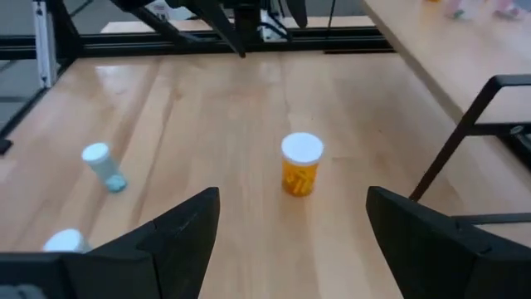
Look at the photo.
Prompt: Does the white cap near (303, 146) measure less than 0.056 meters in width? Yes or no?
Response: Yes.

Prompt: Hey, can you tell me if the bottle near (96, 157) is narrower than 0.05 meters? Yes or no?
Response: Yes.

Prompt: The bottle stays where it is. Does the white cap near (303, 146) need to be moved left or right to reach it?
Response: Left.

